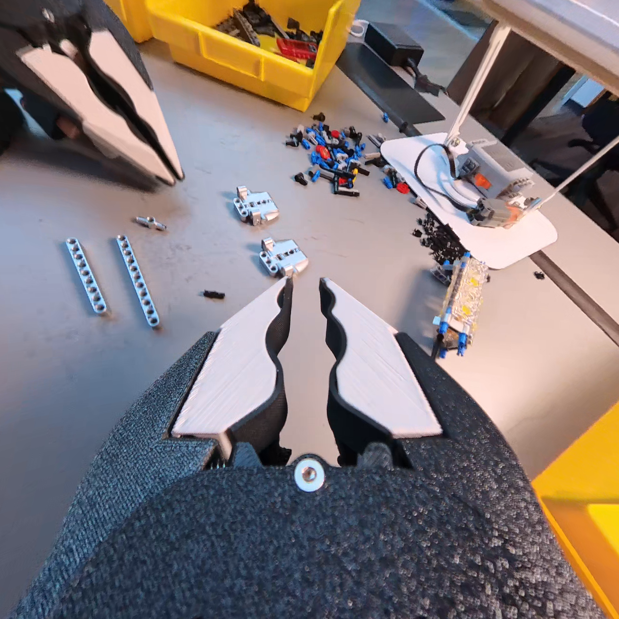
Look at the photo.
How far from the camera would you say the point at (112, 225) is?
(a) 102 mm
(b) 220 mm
b
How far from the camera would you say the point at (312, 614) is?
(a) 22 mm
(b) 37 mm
b
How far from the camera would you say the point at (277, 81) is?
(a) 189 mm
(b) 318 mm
b
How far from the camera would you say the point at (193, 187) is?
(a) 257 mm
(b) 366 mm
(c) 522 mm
a
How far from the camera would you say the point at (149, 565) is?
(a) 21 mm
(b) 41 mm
b
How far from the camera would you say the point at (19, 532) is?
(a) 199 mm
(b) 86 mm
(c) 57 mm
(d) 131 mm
d
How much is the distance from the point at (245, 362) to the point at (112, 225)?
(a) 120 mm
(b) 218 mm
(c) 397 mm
b
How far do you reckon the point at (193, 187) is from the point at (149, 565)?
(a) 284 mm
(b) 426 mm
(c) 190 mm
a
